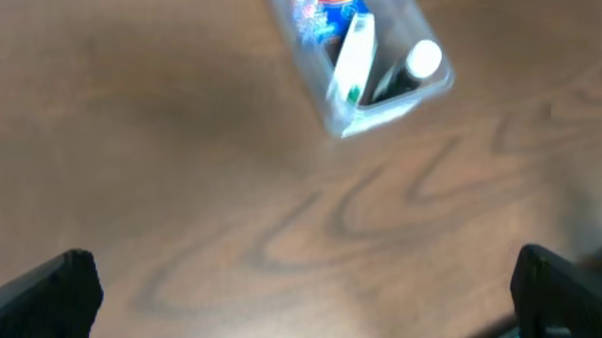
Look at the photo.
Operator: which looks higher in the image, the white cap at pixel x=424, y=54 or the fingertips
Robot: In the image, the white cap at pixel x=424, y=54 appears higher than the fingertips.
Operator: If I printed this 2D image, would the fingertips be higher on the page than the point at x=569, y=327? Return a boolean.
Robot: True.
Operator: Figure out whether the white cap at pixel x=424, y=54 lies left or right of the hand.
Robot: My answer: right.
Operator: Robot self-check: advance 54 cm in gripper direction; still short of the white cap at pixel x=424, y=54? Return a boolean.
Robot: false
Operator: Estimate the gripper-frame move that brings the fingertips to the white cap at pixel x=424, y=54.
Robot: Go 12.9 cm to the right, 6.6 cm down and 34.9 cm forward.
